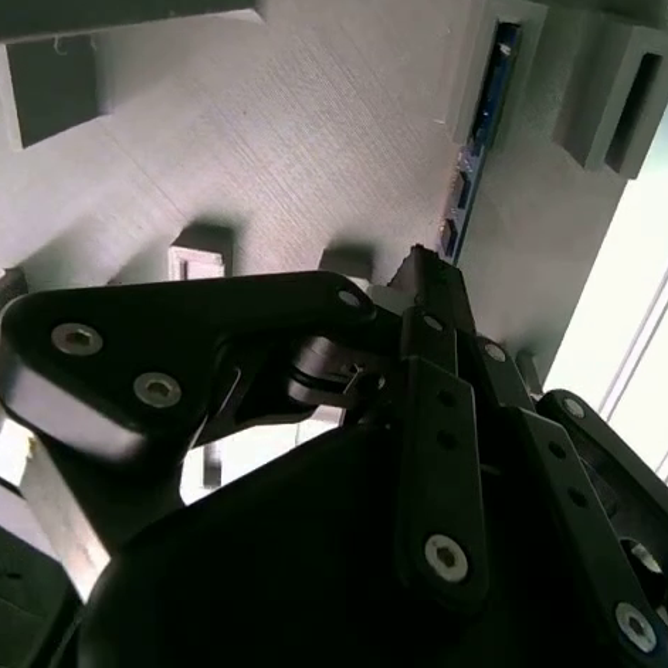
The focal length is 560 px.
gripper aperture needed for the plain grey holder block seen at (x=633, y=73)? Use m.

0.022 m.

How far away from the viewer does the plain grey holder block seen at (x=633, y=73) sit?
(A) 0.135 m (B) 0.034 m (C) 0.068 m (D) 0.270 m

(A)

